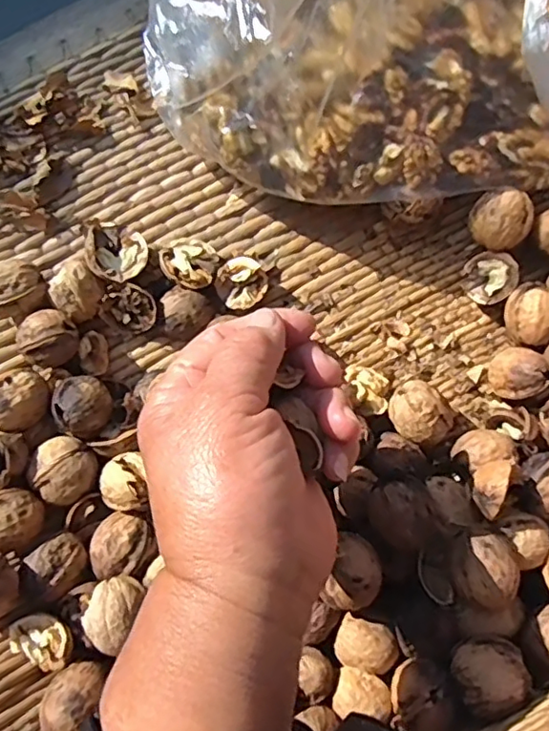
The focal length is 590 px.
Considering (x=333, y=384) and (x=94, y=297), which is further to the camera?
(x=94, y=297)

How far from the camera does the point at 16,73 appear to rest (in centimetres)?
36.0

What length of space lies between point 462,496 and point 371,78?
0.228 m

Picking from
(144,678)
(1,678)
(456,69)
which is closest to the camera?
(144,678)

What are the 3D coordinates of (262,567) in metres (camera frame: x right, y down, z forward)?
(-0.004, 0.059, 0.173)

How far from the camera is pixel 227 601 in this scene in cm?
16.9

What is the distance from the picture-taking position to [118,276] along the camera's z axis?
32.7cm

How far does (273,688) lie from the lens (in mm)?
176

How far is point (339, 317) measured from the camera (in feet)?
1.147

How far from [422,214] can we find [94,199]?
0.633 feet

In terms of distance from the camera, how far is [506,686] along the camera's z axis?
0.261 metres

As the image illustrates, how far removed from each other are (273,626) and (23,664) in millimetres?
167

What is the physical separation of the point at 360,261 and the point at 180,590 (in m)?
0.232

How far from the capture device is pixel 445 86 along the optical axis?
0.314m

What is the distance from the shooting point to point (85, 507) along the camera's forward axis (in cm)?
30.5

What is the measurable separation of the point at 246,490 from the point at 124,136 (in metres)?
0.264

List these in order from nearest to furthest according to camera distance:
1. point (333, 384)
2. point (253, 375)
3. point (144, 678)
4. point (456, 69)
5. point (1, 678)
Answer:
point (144, 678)
point (253, 375)
point (333, 384)
point (1, 678)
point (456, 69)

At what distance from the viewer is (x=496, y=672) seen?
0.866 feet

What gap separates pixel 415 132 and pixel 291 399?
17.8 centimetres

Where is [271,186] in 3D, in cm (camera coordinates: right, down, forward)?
(-0.2, -10.0, 32.8)

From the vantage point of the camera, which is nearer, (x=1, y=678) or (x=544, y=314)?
(x=1, y=678)

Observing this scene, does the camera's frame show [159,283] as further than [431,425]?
Yes

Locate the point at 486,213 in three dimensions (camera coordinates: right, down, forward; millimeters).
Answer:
(117, -84, 326)
